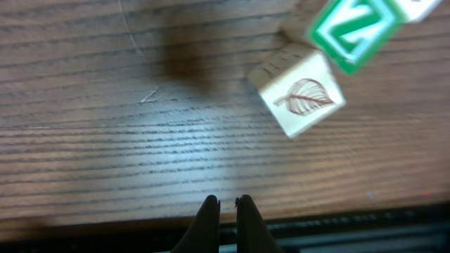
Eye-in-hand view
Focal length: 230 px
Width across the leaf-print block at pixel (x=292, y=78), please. Something like 1.2 in.
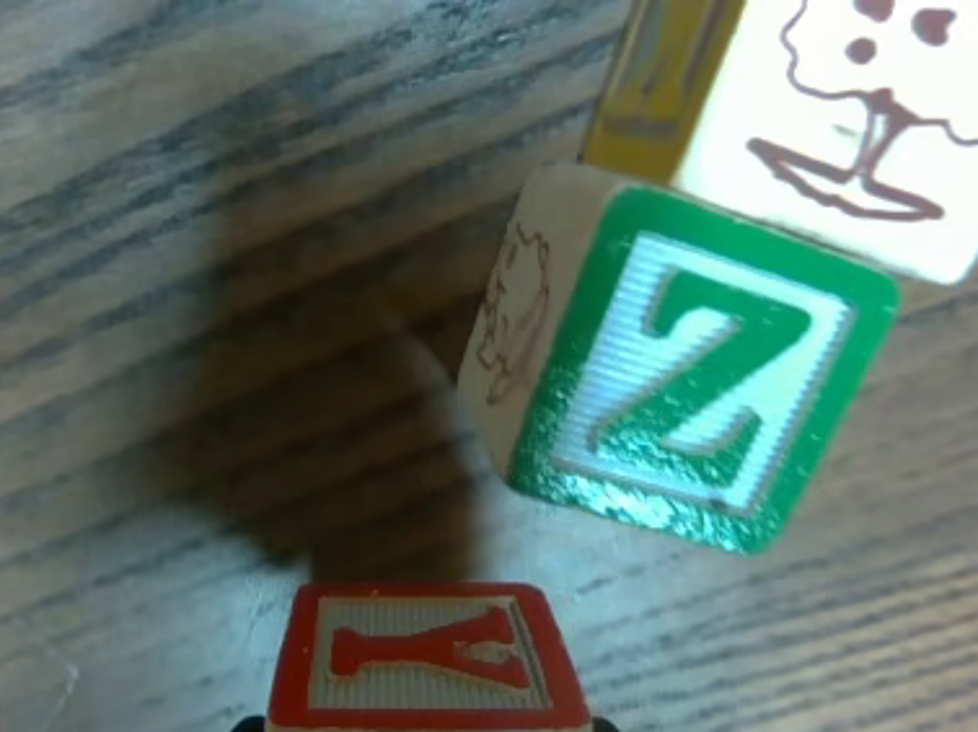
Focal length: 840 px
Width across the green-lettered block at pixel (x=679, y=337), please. Something like 1.5 in.
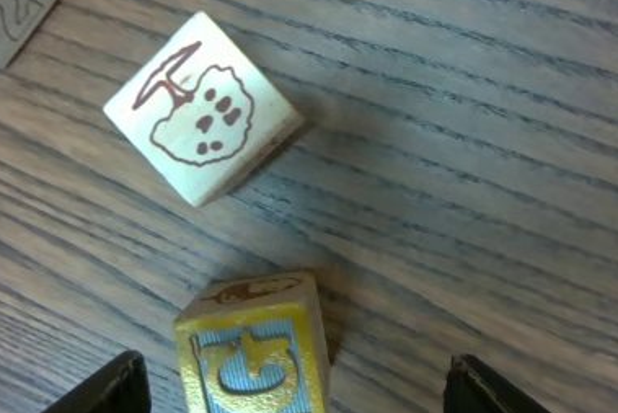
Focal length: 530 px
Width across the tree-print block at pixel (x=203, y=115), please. Something like 1.2 in.
